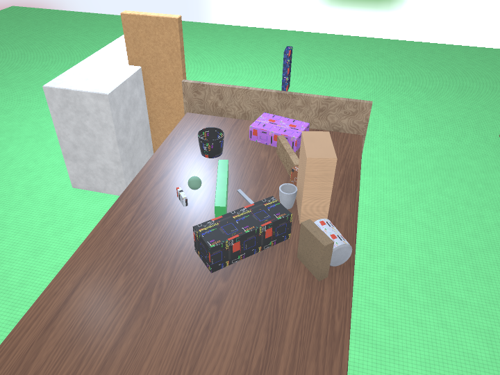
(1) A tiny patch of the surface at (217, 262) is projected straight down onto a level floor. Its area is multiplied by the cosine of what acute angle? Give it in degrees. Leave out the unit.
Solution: 90
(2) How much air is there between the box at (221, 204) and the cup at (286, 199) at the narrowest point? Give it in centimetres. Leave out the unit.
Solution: 15.1
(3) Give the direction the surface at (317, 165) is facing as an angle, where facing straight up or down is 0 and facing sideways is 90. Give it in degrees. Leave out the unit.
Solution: 90
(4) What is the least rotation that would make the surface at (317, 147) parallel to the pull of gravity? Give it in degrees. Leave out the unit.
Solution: 90
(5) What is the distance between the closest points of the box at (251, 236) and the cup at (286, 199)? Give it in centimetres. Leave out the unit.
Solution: 5.4
